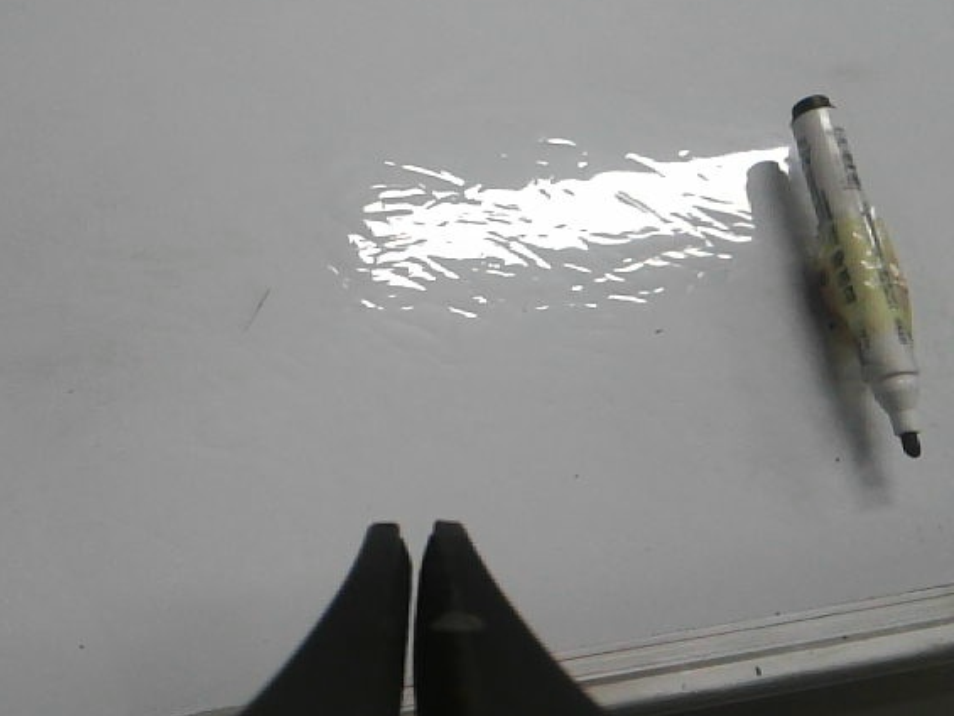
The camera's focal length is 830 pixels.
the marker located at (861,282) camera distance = 0.277 m.
